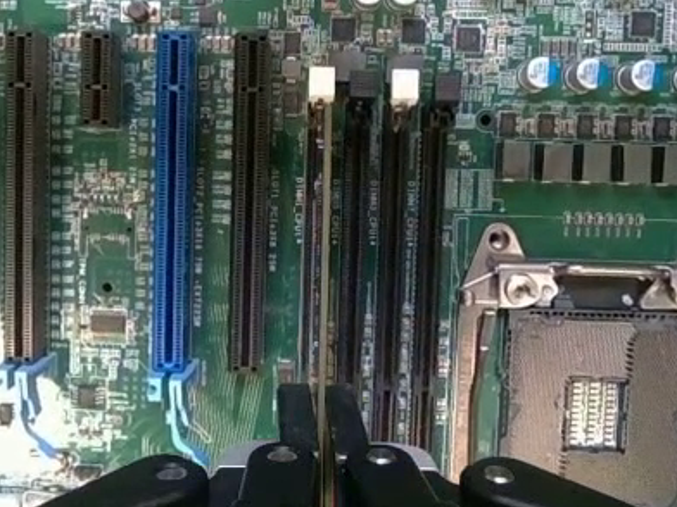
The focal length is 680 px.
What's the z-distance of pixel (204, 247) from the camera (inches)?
7.3 in

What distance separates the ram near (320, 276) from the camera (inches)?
7.3 in

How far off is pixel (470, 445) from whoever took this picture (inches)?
6.7 in

